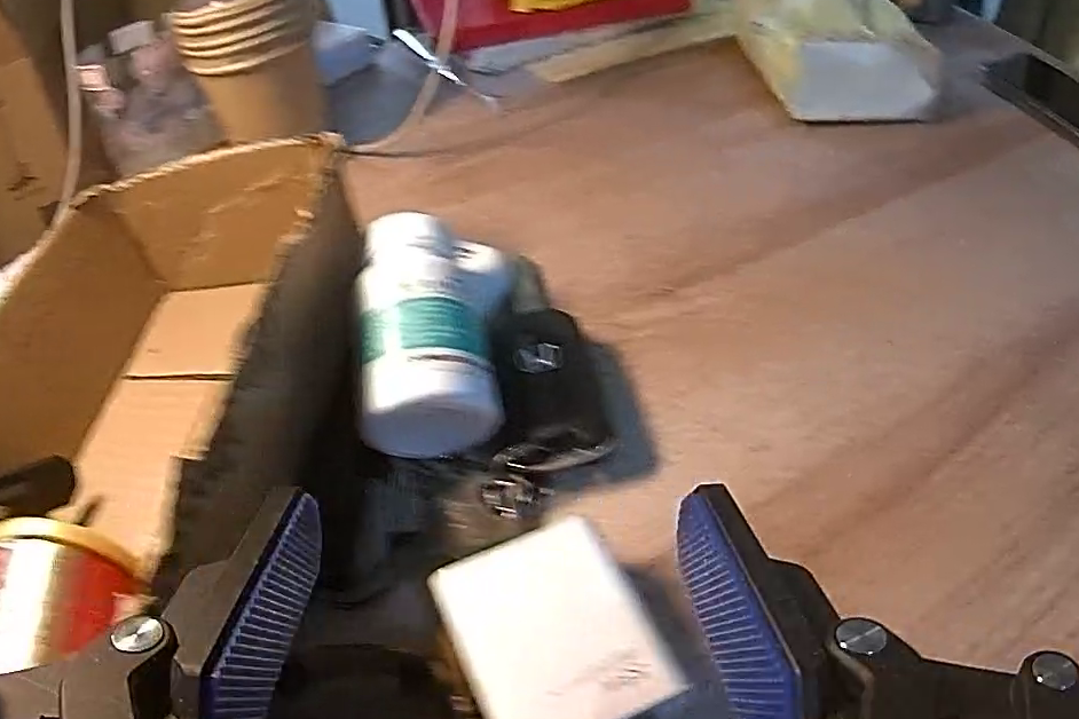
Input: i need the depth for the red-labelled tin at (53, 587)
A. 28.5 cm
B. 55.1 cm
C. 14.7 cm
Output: C. 14.7 cm
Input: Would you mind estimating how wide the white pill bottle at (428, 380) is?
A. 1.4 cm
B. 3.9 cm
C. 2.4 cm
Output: B. 3.9 cm
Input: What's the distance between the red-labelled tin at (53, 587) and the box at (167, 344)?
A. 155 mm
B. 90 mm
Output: A. 155 mm
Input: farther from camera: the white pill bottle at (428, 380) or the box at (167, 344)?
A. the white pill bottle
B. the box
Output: B. the box
